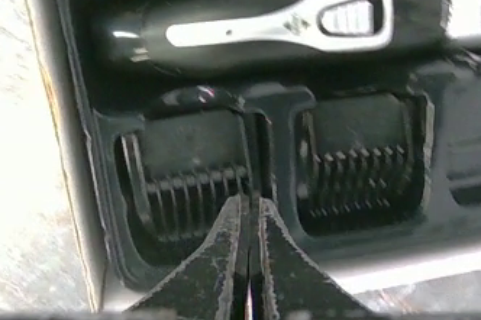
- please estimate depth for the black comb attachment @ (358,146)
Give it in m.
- 0.212 m
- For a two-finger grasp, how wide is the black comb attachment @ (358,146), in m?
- 0.048 m
